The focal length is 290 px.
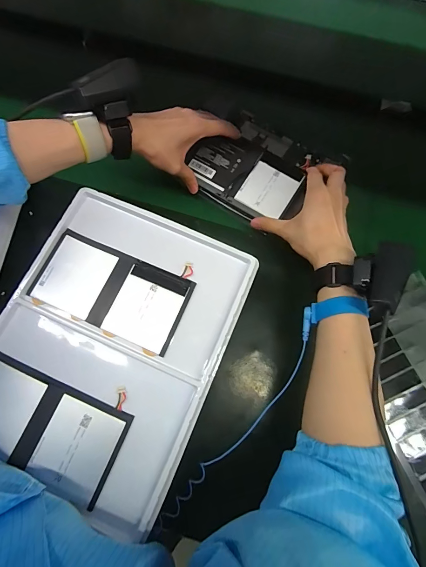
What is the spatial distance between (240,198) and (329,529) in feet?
1.270

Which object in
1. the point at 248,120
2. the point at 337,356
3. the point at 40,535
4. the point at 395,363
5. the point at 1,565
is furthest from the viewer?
the point at 248,120

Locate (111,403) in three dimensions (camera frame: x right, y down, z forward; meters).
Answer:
(-0.108, 0.127, 0.302)

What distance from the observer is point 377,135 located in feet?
1.709

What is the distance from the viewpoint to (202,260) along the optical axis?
35.2cm

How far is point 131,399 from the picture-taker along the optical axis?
1.003 feet

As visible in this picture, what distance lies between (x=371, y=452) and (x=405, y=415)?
0.172 meters

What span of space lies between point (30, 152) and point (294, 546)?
0.409 m

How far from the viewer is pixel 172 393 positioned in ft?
1.008

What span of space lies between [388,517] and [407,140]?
1.852 ft

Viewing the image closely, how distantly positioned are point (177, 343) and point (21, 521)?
0.627 ft

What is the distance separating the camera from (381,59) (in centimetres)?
75.6

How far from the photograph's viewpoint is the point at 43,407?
29.1 centimetres

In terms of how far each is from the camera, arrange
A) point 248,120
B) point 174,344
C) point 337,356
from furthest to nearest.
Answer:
point 248,120 > point 174,344 > point 337,356

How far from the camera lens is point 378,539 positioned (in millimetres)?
215

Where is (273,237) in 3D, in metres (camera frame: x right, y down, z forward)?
(0.085, -0.067, 0.437)

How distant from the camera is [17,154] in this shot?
28.6cm

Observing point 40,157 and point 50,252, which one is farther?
point 50,252

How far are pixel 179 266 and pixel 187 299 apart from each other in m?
0.042

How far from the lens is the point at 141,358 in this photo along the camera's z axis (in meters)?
0.319

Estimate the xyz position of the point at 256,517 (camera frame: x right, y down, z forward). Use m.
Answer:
(0.033, 0.183, 0.229)

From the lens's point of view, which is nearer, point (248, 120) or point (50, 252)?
point (50, 252)
